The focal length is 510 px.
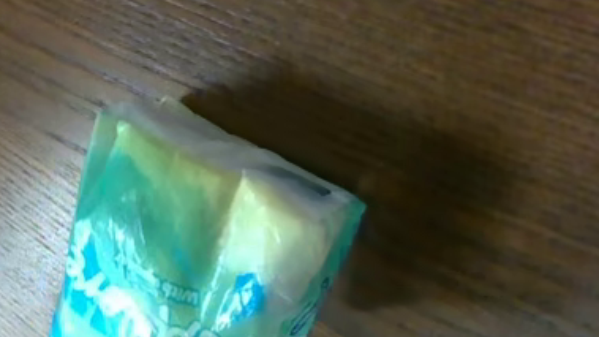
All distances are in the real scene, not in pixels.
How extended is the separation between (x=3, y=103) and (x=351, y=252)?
4.28 inches

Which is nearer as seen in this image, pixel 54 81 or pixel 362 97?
pixel 362 97

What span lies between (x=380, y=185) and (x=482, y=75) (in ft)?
0.091

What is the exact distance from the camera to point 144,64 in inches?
4.83

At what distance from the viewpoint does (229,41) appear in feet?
0.375

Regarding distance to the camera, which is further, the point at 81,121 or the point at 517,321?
the point at 81,121

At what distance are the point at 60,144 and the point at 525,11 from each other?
0.375 feet

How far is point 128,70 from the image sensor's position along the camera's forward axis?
124 millimetres

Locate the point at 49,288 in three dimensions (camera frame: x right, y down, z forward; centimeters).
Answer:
(-7.7, 3.7, 14.7)

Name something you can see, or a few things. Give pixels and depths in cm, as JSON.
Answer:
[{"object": "packet", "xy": [193, 288], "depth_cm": 8.9}]

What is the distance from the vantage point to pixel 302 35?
4.28 inches

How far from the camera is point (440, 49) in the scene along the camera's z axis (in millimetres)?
100

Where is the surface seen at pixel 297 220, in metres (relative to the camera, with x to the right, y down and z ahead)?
(0.000, 0.009, 0.084)

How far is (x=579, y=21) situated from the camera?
0.304 ft

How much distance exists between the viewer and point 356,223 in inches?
3.92

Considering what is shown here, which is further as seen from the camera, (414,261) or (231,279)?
(414,261)

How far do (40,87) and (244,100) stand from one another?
6.3cm

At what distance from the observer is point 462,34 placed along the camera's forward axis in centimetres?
9.9
